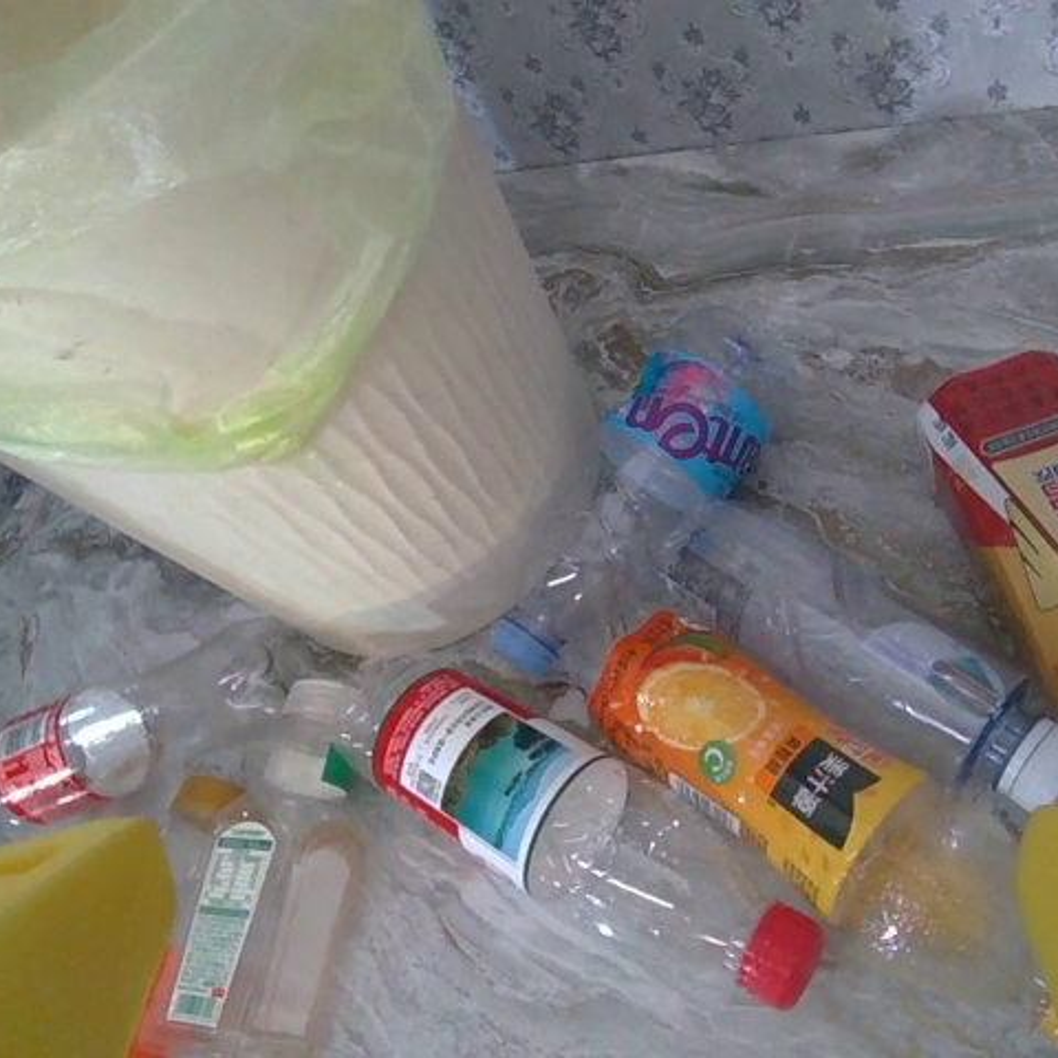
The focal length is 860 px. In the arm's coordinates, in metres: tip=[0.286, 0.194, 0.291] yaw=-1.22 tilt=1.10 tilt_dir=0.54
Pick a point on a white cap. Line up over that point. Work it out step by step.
White cap: at (1045, 765)
Going straight down, the gripper lands at: (873, 1053)
Offset right in the picture ≈ 0.077 m
Offset up in the picture ≈ 0.077 m
Picture right, in the arm's axes = (cos(yaw), sin(yaw)) = (cos(-1.22), sin(-1.22)) = (0.344, -0.939)
Picture up, in the arm's axes = (-sin(yaw), cos(yaw)) = (0.939, 0.344)
Move = offset right * picture right + offset up * picture up = 0.077 * (0.344, -0.939) + 0.077 * (0.939, 0.344) = (0.099, -0.046) m
Goal = tip + move = (0.286, 0.194) + (0.099, -0.046) = (0.385, 0.148) m
Distance to move = sqrt(0.099^2 + (-0.046)^2) = 0.109 m
Lined up before the move (within 0.02 m)? 0.109 >= 0.02, so no
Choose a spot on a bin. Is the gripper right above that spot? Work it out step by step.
Bin: at (386, 441)
Going straight down, the gripper lands at: (873, 1053)
Offset right in the picture ≈ -0.122 m
Offset up in the picture ≈ 0.195 m
Picture right, in the arm's axes = (cos(yaw), sin(yaw)) = (cos(-1.22), sin(-1.22)) = (0.344, -0.939)
Picture up, in the arm's axes = (-sin(yaw), cos(yaw)) = (0.939, 0.344)
Move = offset right * picture right + offset up * picture up = -0.122 * (0.344, -0.939) + 0.195 * (0.939, 0.344) = (0.141, 0.182) m
Goal = tip + move = (0.286, 0.194) + (0.141, 0.182) = (0.427, 0.376) m
Distance to move = sqrt(0.141^2 + 0.182^2) = 0.230 m
Lined up (within 0.02 m)? 0.230 >= 0.02, so no
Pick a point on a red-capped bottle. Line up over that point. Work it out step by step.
Red-capped bottle: at (541, 805)
Going straight down, the gripper lands at: (873, 1053)
Offset right in the picture ≈ -0.098 m
Offset up in the picture ≈ 0.081 m
Picture right, in the arm's axes = (cos(yaw), sin(yaw)) = (cos(-1.22), sin(-1.22)) = (0.344, -0.939)
Picture up, in the arm's axes = (-sin(yaw), cos(yaw)) = (0.939, 0.344)
Move = offset right * picture right + offset up * picture up = -0.098 * (0.344, -0.939) + 0.081 * (0.939, 0.344) = (0.042, 0.120) m
Goal = tip + move = (0.286, 0.194) + (0.042, 0.120) = (0.328, 0.314) m
Distance to move = sqrt(0.042^2 + 0.120^2) = 0.127 m
Lined up before the move (within 0.02 m)? 0.127 >= 0.02, so no
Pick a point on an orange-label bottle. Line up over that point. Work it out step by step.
Orange-label bottle: at (759, 761)
Going straight down, the gripper lands at: (873, 1053)
Offset right in the picture ≈ -0.015 m
Offset up in the picture ≈ 0.086 m
Picture right, in the arm's axes = (cos(yaw), sin(yaw)) = (cos(-1.22), sin(-1.22)) = (0.344, -0.939)
Picture up, in the arm's axes = (-sin(yaw), cos(yaw)) = (0.939, 0.344)
Move = offset right * picture right + offset up * picture up = -0.015 * (0.344, -0.939) + 0.086 * (0.939, 0.344) = (0.076, 0.044) m
Goal = tip + move = (0.286, 0.194) + (0.076, 0.044) = (0.362, 0.238) m
Distance to move = sqrt(0.076^2 + 0.044^2) = 0.088 m
Lined up before the move (within 0.02 m)? 0.088 >= 0.02, so no
